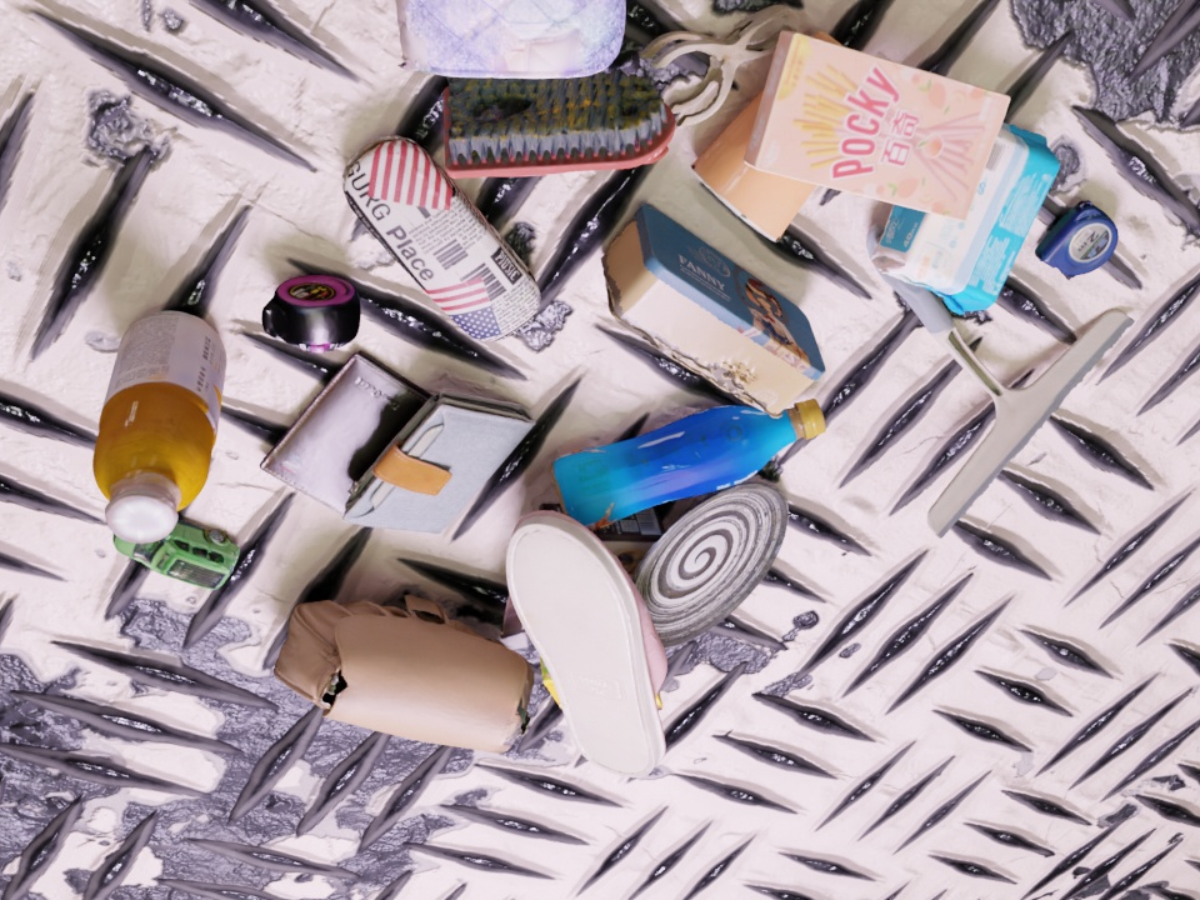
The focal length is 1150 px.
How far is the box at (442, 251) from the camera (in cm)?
77.5
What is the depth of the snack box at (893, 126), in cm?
72.9
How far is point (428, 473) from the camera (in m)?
0.85
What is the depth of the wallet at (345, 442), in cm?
86.4
